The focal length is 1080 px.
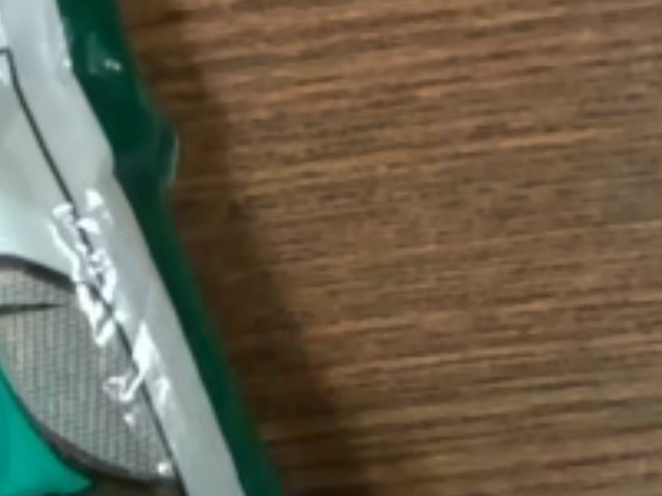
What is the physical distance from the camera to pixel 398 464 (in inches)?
3.94

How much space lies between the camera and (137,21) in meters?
0.09

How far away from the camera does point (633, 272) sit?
0.10 meters

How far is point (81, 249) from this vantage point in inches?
3.40

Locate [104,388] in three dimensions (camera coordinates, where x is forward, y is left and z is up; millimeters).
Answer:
(89, 19, -12)

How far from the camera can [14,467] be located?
8.9 centimetres

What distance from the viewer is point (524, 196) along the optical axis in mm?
96

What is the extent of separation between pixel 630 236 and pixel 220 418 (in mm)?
39

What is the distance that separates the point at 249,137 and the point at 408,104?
14mm

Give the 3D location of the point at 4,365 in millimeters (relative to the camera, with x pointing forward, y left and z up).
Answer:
(87, 27, -10)

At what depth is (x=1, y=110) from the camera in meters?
0.08

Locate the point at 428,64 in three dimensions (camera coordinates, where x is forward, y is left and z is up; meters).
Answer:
(0.093, -0.008, 0.016)

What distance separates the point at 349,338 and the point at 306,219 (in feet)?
0.04

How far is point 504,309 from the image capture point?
98 millimetres

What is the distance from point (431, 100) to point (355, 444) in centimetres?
3.2

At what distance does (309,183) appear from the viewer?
9.4 centimetres
